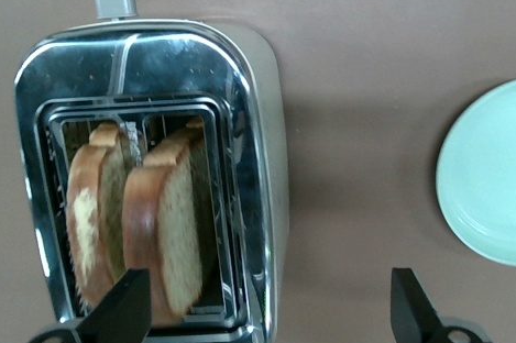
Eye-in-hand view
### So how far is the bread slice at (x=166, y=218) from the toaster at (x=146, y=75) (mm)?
Best guess: 82 millimetres.

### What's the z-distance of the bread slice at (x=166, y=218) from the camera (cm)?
Close to 23.3 centimetres.

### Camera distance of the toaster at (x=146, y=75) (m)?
It's about 0.247 metres away.

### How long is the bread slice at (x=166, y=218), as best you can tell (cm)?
I'd say 10.3 centimetres.

